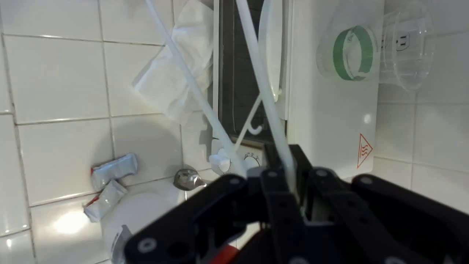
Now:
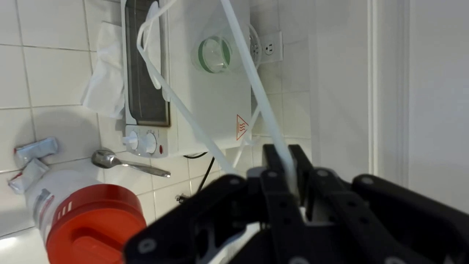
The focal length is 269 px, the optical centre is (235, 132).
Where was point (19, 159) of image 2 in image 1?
[97, 181]
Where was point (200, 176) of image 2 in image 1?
hidden
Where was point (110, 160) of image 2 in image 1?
[193, 181]
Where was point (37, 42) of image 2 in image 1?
[119, 37]
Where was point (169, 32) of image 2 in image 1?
[293, 21]
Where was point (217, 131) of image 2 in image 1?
[337, 157]
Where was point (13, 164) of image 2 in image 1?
[89, 186]
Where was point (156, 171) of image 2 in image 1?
hidden
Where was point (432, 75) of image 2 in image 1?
out of view
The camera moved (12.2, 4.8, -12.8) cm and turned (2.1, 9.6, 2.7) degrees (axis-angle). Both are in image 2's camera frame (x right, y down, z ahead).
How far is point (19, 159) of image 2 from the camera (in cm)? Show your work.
Match in image 1: (97, 181)
Lens distortion: small
Corrected for the turn = (97, 181) rotated by (-2.1, -9.6, -2.7) degrees = (36, 206)
Parallax in y = 206 - 159 = 47 px
Pixels from centre = 206 - 132 = 74 px
Depth = (focal length * move down - pixels from centre * move ahead) / parallax = (269 * 4.8 - 74 * (-12.8)) / 47 = (1291.2 - (-947.2)) / 47 = 2238.4 / 47 = 47.6 cm
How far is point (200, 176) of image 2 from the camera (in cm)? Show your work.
Match in image 1: hidden, so can't triangulate
Estimated depth: about 78.1 cm
